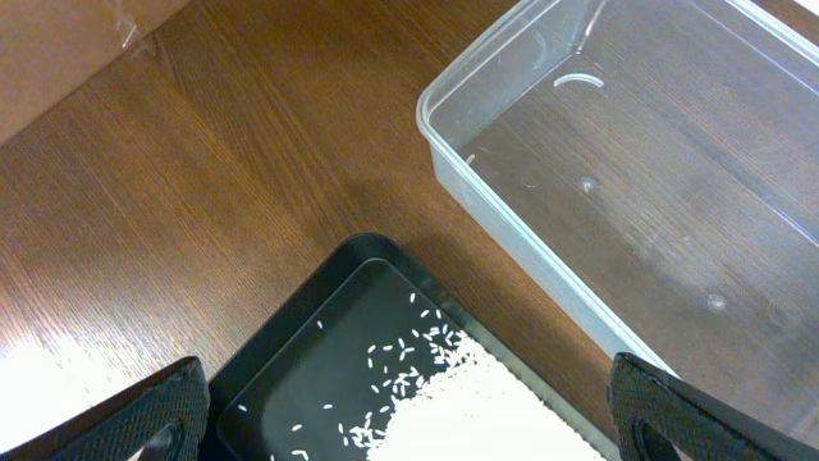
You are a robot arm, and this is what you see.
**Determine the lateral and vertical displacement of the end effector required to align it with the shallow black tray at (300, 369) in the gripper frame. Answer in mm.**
To center the shallow black tray at (300, 369) on the tool axis, the gripper moves 77 mm left and 142 mm down.

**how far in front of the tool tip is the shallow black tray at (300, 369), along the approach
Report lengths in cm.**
14.6 cm ahead.

